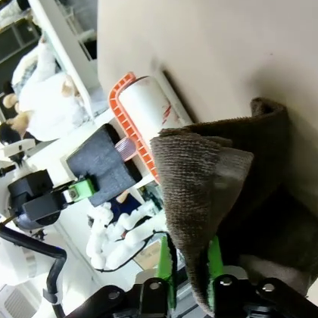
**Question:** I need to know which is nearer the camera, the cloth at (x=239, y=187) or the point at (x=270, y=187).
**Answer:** the cloth at (x=239, y=187)

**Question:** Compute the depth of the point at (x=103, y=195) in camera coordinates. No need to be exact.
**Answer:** 34 cm

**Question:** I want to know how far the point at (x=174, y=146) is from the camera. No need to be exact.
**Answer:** 11 cm

